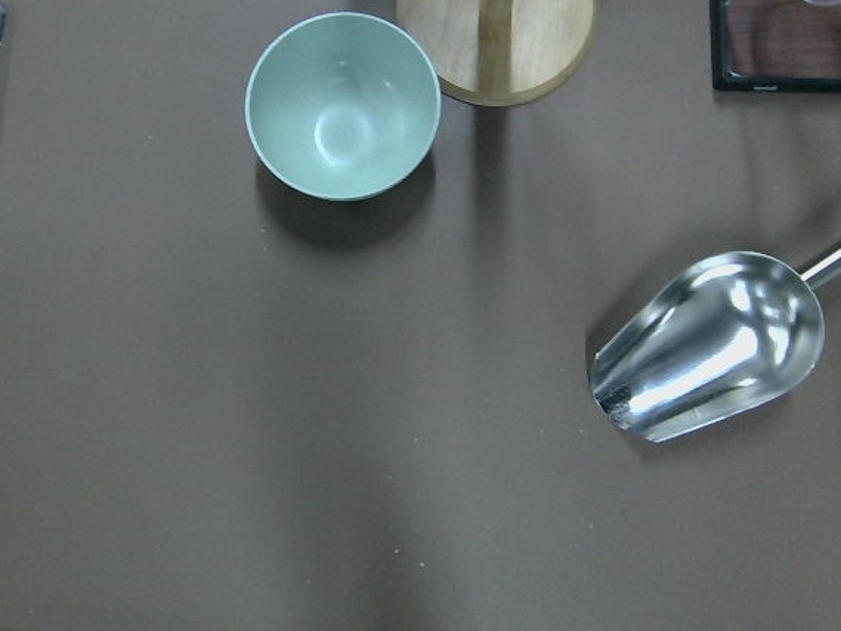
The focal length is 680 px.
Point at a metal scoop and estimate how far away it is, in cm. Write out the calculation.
Position in the image: (702, 350)
Endpoints: (694, 264), (751, 409)
Size in the image = √((751 − 694)² + (409 − 264)²) = 156 px
Real size ≈ 10.0 cm
Distance from the camera = focal length × real size / size in the image = 680 × 10.0 / 156 = 43.6 cm
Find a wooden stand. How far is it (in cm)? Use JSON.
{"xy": [492, 11], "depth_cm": 50.5}
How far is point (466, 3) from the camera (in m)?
0.521
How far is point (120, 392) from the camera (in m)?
0.501
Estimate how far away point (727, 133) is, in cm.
49.9
